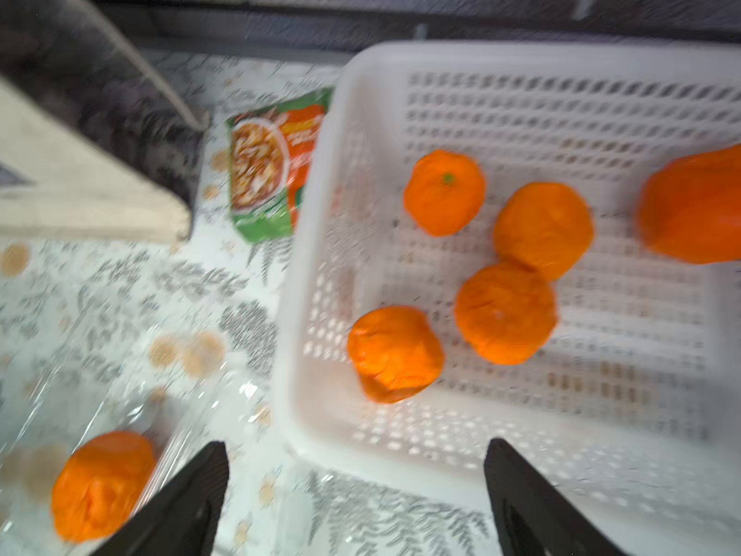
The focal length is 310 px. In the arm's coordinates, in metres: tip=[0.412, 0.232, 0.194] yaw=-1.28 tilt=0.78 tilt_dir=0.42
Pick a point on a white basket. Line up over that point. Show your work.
White basket: at (645, 410)
Where the gripper would land: (380, 412)
Offset right in the image ≈ 0.204 m
Offset up in the image ≈ 0.005 m
Image right, in the arm's axes = (cos(yaw), sin(yaw)) = (cos(-1.28), sin(-1.28)) = (0.287, -0.958)
Image up, in the arm's axes = (-sin(yaw), cos(yaw)) = (0.958, 0.287)
Move = offset right × image right + offset up × image up = 0.204 × (0.287, -0.958) + 0.005 × (0.958, 0.287) = (0.063, -0.194) m
Goal = tip + move = (0.412, 0.232) + (0.063, -0.194) = (0.475, 0.038) m
Distance to move = √(0.063² + (-0.194)²) = 0.204 m
Lined up before moving (within 0.02 m)? 0.204 ≥ 0.02, so no
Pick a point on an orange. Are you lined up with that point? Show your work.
Orange: at (395, 352)
Where the gripper would land: (380, 412)
Offset right in the image ≈ 0.014 m
Offset up in the image ≈ 0.040 m
Image right, in the arm's axes = (cos(yaw), sin(yaw)) = (cos(-1.28), sin(-1.28)) = (0.287, -0.958)
Image up, in the arm's axes = (-sin(yaw), cos(yaw)) = (0.958, 0.287)
Move = offset right × image right + offset up × image up = 0.014 × (0.287, -0.958) + 0.040 × (0.958, 0.287) = (0.042, -0.002) m
Goal = tip + move = (0.412, 0.232) + (0.042, -0.002) = (0.454, 0.230) m
Distance to move = √(0.042² + (-0.002)²) = 0.042 m
Lined up (within 0.02 m)? 0.042 ≥ 0.02, so no
